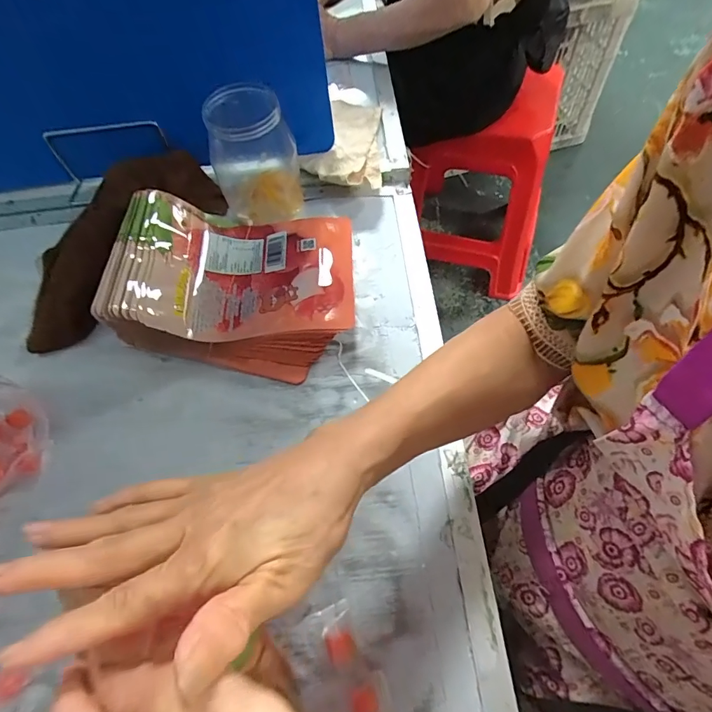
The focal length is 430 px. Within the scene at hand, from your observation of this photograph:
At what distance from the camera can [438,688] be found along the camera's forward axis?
0.317 m

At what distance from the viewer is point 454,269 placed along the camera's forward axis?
1.284m

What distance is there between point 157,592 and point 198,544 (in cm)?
2.4

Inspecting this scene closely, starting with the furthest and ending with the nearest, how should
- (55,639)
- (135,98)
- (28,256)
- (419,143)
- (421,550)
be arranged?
(419,143) → (28,256) → (135,98) → (421,550) → (55,639)

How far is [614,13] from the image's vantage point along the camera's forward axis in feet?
3.756

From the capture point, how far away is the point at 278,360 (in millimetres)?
445

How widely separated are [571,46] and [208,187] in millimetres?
1205

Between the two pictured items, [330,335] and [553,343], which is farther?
[330,335]

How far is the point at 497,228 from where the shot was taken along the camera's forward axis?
52.96 inches

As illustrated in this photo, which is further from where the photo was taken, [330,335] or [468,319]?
[468,319]

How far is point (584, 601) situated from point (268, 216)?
0.502 meters

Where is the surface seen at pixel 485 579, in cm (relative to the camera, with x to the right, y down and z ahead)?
(10.5, 18.1, 34.7)

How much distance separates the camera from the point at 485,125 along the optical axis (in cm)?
87.6

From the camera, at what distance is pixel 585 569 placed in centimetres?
31.9

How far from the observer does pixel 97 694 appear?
18.3 centimetres

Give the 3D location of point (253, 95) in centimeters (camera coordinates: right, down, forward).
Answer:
(-11.1, -28.4, 46.8)

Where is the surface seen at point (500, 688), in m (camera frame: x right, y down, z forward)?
(0.104, 0.240, 0.310)

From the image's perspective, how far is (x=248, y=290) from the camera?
1.543 feet

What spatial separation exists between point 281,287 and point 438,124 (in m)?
0.605

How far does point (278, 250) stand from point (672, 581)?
17.29 inches

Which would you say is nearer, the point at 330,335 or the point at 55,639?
the point at 55,639

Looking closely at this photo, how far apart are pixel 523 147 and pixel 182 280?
815 millimetres

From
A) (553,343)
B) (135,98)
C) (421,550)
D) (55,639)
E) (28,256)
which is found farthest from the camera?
(28,256)
